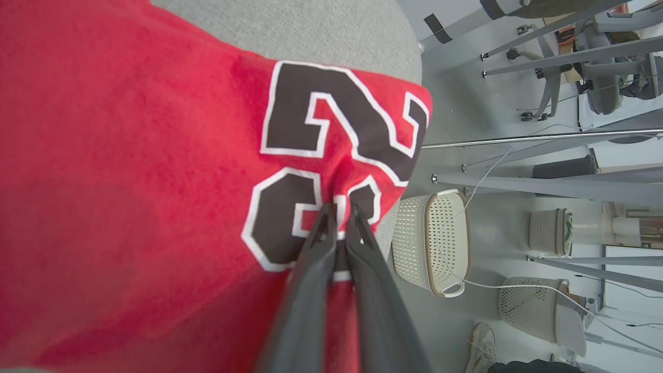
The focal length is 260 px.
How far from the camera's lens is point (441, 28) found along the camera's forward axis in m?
0.477

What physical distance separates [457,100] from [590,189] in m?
0.734

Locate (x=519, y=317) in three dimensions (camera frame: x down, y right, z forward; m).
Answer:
(0.722, 1.040, 1.370)

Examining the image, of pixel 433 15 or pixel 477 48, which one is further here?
pixel 477 48

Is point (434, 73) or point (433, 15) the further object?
point (434, 73)

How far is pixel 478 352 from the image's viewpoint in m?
1.190

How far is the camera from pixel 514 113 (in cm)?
158.5

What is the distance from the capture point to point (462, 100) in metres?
1.266

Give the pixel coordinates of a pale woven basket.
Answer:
(430, 243)

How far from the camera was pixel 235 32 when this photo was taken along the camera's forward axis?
0.522ft

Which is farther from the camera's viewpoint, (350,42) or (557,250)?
(557,250)

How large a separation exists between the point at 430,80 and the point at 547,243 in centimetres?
131.4

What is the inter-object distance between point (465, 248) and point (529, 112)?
1415 mm

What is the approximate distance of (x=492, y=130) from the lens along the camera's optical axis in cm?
142.1

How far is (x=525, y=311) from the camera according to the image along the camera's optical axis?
135.1cm

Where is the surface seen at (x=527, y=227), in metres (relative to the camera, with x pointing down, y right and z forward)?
(0.269, 1.299, 1.654)

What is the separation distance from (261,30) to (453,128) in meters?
1.224

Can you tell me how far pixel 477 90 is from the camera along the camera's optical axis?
1349 mm
